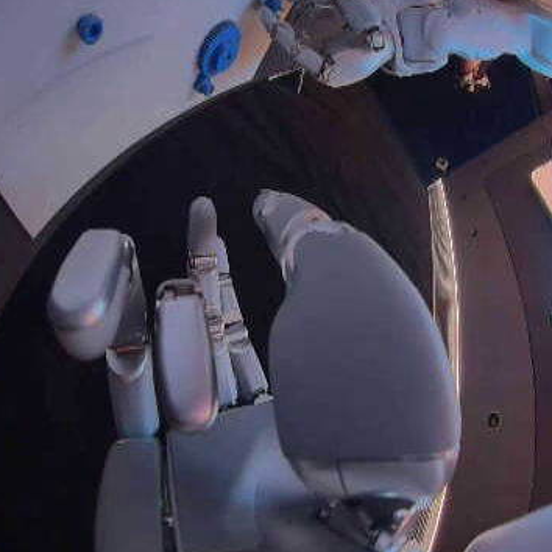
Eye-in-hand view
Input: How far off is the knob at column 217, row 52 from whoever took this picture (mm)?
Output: 184 millimeters
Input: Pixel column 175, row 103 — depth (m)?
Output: 0.213 meters
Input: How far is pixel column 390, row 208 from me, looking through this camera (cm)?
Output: 139.7 centimeters
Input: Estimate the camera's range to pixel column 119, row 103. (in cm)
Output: 13.3 centimeters
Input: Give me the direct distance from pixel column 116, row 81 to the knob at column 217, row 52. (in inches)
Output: 4.8 inches
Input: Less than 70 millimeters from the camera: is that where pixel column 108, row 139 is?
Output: Nope
